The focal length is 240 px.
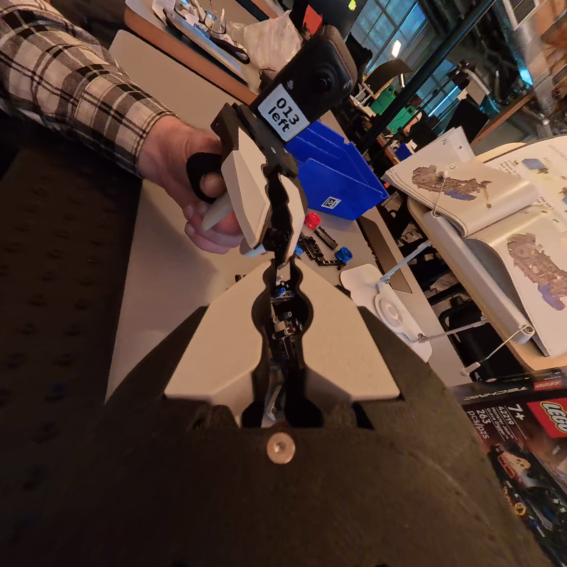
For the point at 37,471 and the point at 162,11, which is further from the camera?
the point at 162,11

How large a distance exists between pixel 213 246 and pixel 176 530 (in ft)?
0.724

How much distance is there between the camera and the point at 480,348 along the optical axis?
1196mm

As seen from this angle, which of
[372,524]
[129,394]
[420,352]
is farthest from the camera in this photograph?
[420,352]

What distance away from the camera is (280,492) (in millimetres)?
43

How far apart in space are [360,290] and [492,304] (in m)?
0.196

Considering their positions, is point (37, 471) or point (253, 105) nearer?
point (37, 471)

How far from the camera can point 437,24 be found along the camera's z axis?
15.932 ft

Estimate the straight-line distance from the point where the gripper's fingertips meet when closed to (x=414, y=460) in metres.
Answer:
0.119

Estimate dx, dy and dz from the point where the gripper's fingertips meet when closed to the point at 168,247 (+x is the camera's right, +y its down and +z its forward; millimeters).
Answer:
(-135, -27, 126)

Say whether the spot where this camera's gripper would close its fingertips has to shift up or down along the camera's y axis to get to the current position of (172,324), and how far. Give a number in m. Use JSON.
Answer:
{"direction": "down", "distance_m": 0.056}

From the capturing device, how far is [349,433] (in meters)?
0.052

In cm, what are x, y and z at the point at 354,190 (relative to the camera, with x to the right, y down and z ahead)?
(15.3, -20.2, 51.3)

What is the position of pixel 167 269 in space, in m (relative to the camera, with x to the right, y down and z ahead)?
(-0.128, -0.016, 0.263)

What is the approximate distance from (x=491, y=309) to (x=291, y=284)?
332mm

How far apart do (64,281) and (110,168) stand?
153 millimetres

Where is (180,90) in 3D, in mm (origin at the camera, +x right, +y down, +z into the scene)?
(-210, -393, 484)

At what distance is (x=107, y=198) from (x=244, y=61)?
753mm

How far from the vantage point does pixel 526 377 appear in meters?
0.253

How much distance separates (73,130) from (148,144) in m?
0.078

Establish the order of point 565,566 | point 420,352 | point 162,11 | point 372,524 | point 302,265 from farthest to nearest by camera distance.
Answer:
point 162,11 > point 420,352 > point 565,566 > point 302,265 > point 372,524

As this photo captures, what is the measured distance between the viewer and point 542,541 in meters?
0.215

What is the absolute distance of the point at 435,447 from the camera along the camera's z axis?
0.174 ft

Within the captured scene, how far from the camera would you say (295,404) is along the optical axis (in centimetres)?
21.7

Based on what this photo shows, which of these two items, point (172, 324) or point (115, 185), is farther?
point (115, 185)

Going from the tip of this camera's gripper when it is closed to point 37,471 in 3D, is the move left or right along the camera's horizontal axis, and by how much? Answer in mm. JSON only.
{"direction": "left", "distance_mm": 137}

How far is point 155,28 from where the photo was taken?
19.60 inches
